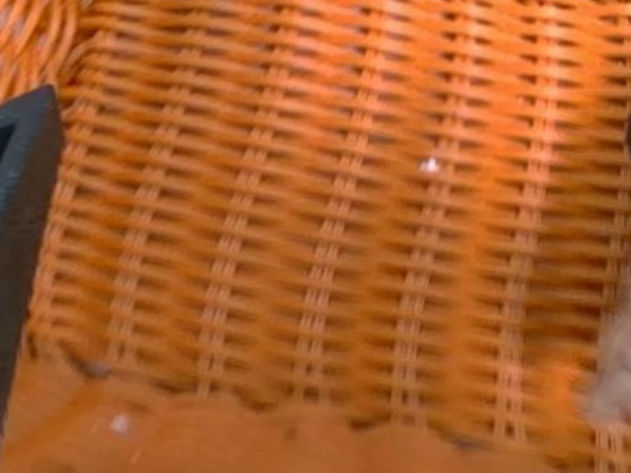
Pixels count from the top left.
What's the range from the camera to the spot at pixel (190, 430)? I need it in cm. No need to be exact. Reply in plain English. I'd estimate 21 centimeters.
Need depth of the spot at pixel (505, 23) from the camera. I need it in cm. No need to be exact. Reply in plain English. Approximately 25 centimeters.
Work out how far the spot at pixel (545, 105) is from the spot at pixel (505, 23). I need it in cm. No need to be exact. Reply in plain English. I'd say 3 centimeters.
